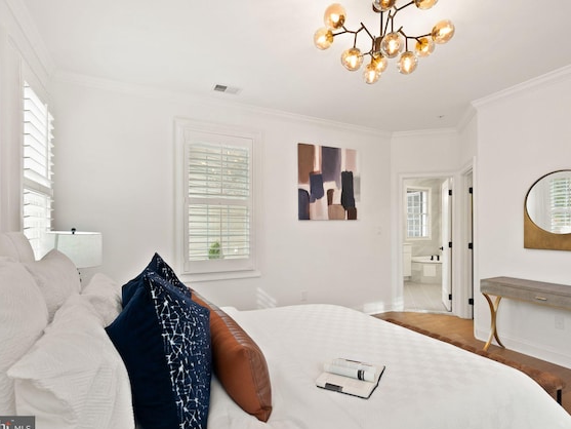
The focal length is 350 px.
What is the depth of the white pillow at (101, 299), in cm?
159.7
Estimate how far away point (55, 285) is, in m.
1.511
